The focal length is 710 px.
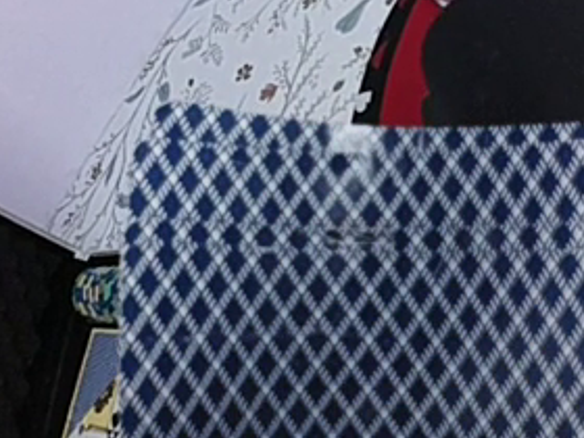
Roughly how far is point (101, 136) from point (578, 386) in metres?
0.608

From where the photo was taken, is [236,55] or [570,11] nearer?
[570,11]

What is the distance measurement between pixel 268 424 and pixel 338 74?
0.412m

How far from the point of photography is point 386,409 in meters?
0.072

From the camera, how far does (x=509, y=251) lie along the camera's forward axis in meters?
0.070

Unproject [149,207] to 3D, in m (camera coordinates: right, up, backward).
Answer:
(-0.015, 0.001, -0.075)

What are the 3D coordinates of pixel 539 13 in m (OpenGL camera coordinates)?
(0.035, 0.029, -0.094)

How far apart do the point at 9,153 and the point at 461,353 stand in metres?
0.591

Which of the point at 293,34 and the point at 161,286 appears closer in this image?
the point at 161,286

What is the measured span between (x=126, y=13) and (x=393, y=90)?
0.299m

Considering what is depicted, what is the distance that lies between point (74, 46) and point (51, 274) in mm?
213

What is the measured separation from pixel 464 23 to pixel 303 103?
0.382 m

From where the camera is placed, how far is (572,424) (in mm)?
68

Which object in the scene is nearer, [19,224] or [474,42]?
[474,42]

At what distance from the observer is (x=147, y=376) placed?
7.5 cm

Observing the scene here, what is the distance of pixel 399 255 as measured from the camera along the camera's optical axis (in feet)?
0.235

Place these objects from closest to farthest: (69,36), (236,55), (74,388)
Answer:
(74,388) < (236,55) < (69,36)

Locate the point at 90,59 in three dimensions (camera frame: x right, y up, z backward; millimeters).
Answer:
(-181, 138, -607)

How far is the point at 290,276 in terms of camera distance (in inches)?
2.87

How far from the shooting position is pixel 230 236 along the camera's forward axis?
0.074 metres

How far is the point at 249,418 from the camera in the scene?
7.4 centimetres

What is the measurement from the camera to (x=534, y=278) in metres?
0.070

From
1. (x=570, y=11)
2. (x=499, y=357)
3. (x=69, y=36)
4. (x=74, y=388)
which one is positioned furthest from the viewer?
(x=69, y=36)
